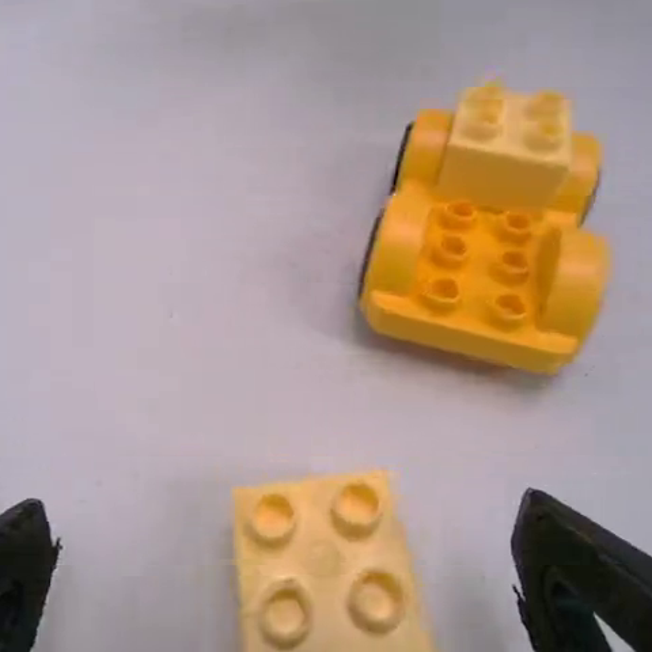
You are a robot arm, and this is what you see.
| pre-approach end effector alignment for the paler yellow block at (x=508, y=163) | right 62 mm, then up 50 mm |
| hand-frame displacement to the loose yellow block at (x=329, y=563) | right 9 mm, then down 9 mm, then back 1 mm |
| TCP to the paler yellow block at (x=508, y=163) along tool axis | 79 mm |
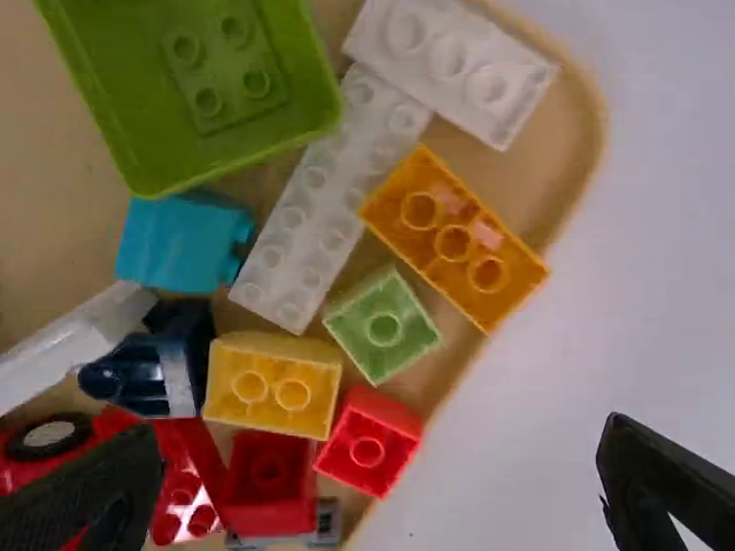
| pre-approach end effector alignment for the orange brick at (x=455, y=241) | right 26 mm, then up 16 mm |
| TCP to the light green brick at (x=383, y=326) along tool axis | 69 mm |
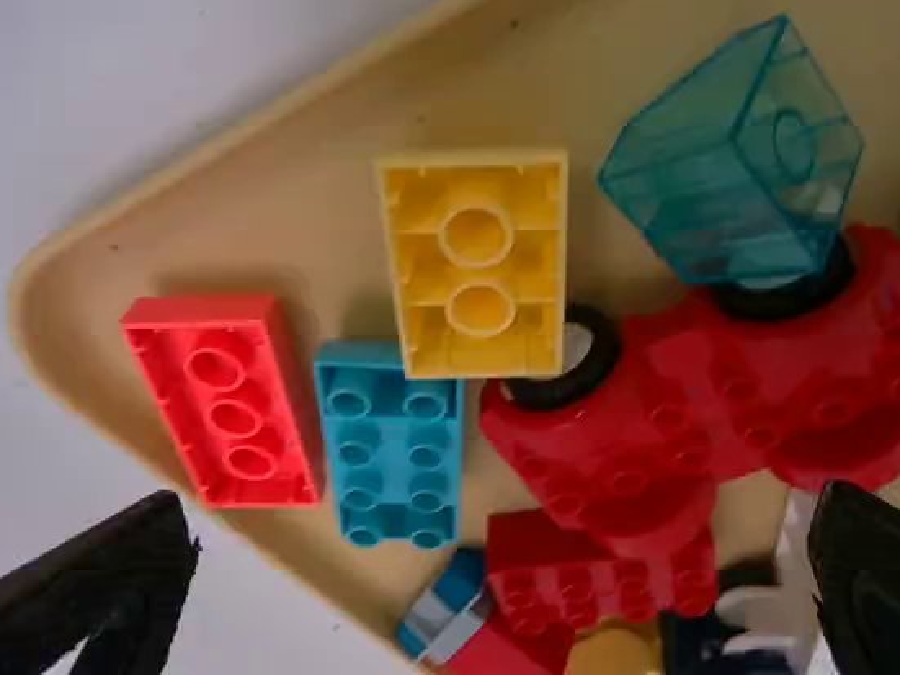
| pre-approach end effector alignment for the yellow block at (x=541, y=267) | right 8 mm, then up 22 mm |
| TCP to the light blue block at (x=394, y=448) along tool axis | 49 mm |
